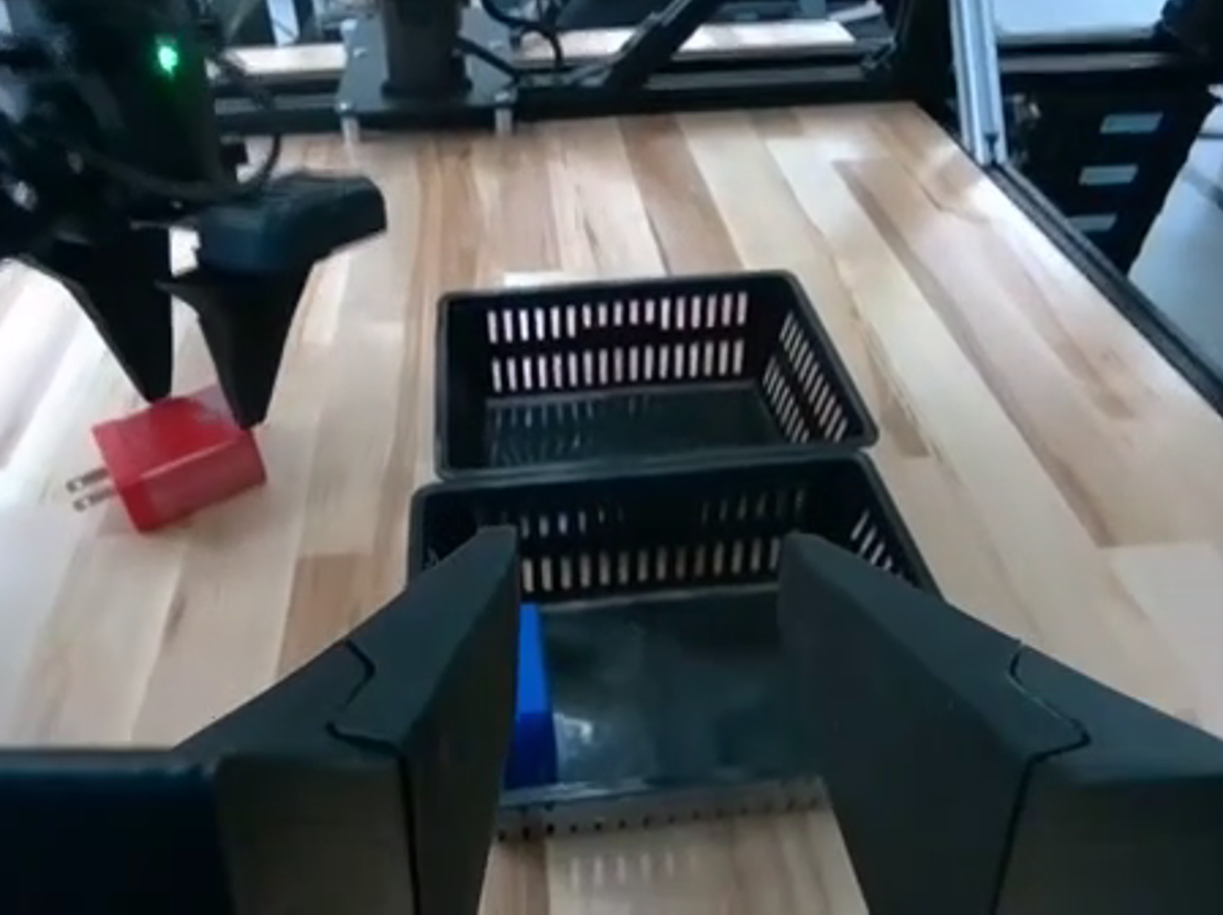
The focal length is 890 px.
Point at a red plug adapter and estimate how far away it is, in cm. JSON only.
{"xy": [178, 453], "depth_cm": 36.0}
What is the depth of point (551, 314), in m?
0.397
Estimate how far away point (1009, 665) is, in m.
0.070
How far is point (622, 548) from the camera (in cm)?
32.3
